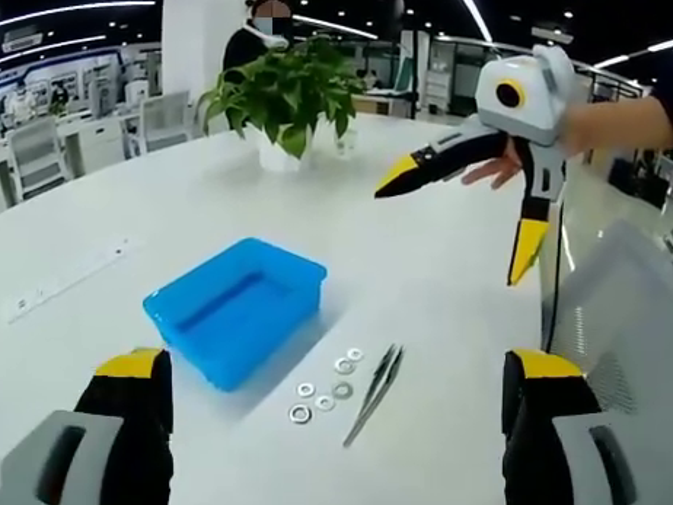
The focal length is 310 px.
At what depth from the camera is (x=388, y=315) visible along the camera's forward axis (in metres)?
0.35

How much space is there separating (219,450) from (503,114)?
0.36m

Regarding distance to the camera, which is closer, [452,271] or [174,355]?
[174,355]

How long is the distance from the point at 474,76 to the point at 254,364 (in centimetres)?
605.5

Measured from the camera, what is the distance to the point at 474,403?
24.1 centimetres

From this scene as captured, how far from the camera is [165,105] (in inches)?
84.93

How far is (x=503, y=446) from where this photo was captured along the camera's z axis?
0.20m

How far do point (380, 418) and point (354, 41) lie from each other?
6084 millimetres

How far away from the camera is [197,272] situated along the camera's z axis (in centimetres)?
31.7

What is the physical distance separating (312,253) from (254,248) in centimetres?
9.8

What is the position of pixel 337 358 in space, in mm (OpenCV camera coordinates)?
(1, 106, 293)

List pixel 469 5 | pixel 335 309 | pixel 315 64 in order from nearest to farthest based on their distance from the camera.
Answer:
pixel 335 309 → pixel 315 64 → pixel 469 5

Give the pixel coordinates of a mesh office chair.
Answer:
(635,319)

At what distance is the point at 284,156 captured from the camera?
71.8cm

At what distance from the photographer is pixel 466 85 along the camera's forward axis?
4.74m

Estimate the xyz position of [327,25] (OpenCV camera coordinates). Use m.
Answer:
(-0.172, -4.096, 4.478)

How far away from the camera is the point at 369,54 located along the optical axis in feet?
16.42

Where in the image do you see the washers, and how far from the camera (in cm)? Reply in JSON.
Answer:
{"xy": [325, 402], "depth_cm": 25.0}

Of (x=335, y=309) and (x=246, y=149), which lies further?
(x=246, y=149)
